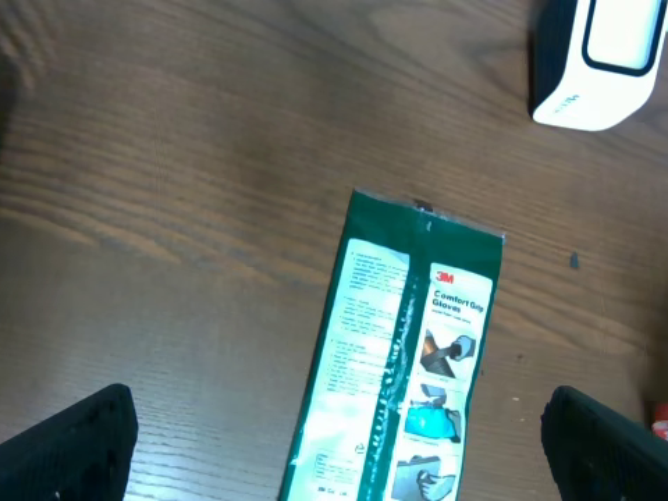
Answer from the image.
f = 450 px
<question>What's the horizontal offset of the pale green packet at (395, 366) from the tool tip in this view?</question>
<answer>right 4.6 centimetres</answer>
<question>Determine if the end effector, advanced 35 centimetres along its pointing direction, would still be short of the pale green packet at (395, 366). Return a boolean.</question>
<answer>false</answer>
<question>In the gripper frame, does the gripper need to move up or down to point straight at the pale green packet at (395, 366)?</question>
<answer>down</answer>
